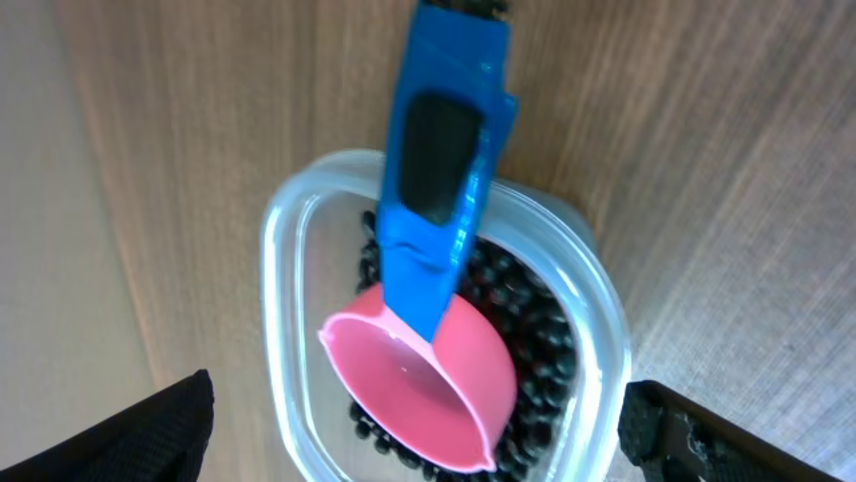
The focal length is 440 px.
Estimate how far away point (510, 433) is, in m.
0.16
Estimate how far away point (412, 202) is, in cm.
9.3
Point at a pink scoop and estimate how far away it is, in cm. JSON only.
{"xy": [435, 388], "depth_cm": 17.3}
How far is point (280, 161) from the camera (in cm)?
23.7
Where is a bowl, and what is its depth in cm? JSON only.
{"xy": [313, 238], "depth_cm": 15.1}
